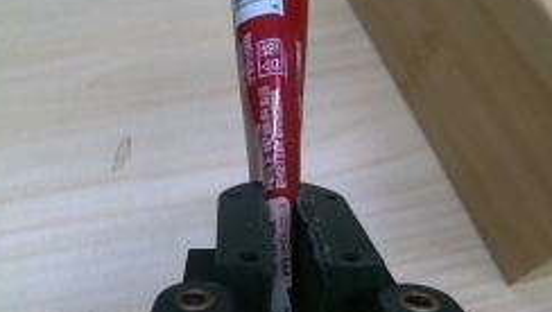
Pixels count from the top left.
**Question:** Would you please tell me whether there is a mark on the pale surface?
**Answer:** Yes, there is a small greyish mark on it.

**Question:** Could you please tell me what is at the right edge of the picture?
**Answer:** A brown wooden object.

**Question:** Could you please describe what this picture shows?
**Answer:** A dark gripper is holding a slim red packet with pale printing above a light wood-grain surface, with a brown wooden object off to the right.

**Question:** How far off is the red stick sachet seen at (270, 66) from the surface at (82, 150), in cm? Round it.
**Answer:** 11 cm.

